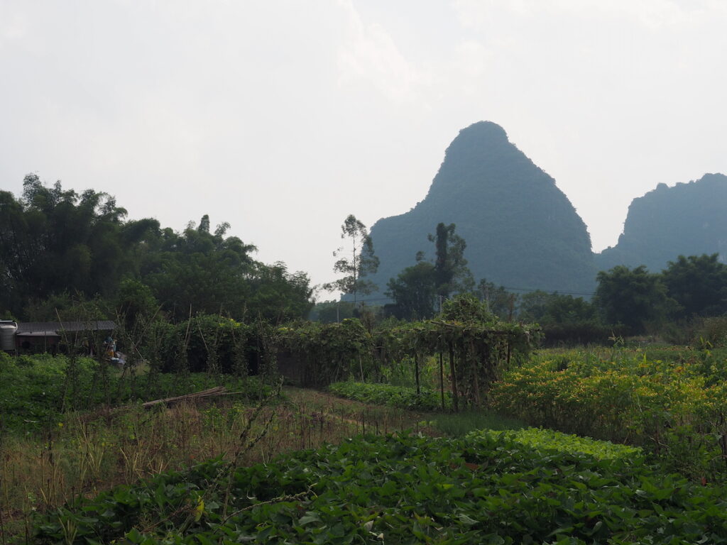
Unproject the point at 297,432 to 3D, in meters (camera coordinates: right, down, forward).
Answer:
(-0.73, 1.79, 6.34)

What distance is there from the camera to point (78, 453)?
5.11m

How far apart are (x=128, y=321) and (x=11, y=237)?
8696 mm

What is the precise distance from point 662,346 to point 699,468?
16841 mm

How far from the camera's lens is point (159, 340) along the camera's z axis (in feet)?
31.4

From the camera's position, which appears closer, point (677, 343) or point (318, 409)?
point (318, 409)

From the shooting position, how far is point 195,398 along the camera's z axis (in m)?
8.48

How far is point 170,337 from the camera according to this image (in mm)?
15766

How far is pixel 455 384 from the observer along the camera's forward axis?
29.6 ft

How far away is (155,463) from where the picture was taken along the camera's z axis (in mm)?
4918

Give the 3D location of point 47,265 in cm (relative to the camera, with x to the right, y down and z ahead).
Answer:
(-1585, -34, 2848)

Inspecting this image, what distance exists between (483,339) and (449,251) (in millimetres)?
36470

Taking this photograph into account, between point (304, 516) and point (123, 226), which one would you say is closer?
point (304, 516)

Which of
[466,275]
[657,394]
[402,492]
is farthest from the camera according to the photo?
[466,275]

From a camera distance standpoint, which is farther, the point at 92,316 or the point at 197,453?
the point at 92,316

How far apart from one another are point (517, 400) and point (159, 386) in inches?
216

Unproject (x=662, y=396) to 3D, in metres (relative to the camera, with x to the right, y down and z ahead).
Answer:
(3.16, 1.31, 6.02)

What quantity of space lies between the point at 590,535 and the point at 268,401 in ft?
21.0

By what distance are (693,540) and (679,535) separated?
2.6 inches

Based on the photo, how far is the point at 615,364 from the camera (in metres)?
8.31

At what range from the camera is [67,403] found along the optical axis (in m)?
7.86

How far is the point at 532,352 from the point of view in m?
9.34

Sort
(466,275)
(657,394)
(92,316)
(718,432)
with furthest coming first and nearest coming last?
(466,275) > (92,316) > (657,394) > (718,432)
